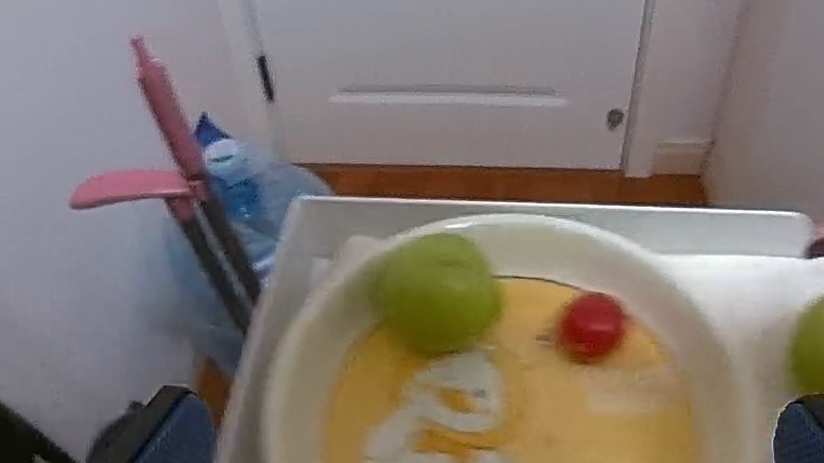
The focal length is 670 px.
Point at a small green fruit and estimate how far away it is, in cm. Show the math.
Location: (437, 291)
Opposite edges: (411, 241), (464, 347)
Size in pixels = √((464 − 411)² + (347 − 241)²) = 119 px
Actual size ≈ 5.1 cm
Depth = focal length × actual size / size in pixels = 670 × 5.1 / 119 = 28.7 cm
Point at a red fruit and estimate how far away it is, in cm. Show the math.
Location: (594, 326)
Opposite edges: (563, 348), (619, 305)
Size in pixels = √((619 − 563)² + (348 − 305)²) = 71 px
Actual size ≈ 3.1 cm
Depth = focal length × actual size / size in pixels = 670 × 3.1 / 71 = 29.3 cm
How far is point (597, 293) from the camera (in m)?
0.298
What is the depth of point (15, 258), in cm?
62.1
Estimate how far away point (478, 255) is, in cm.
28.5
